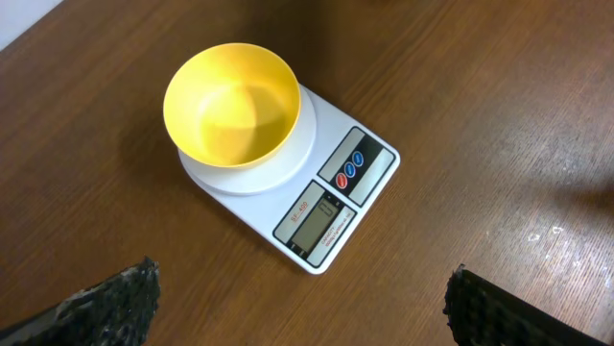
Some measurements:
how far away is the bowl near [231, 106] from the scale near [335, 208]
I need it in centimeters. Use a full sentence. The scale near [335, 208] and the bowl near [231, 106] are 14.6 centimeters apart.
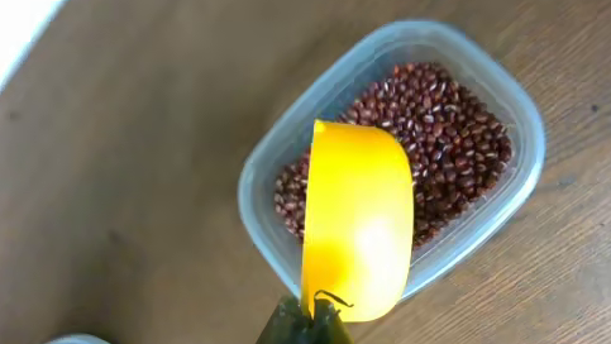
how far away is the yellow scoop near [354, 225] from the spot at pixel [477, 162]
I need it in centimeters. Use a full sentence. The spot at pixel [477, 162] and the yellow scoop near [354, 225] are 14.9 centimeters apart.
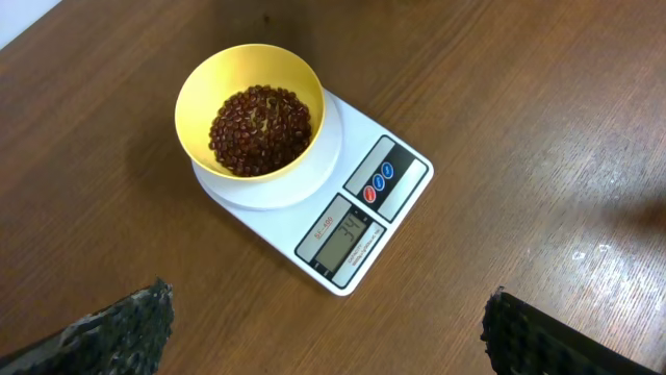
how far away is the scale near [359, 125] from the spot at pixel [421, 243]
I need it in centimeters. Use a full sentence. The spot at pixel [421, 243] and the scale near [359, 125] are 12.8 centimeters apart.
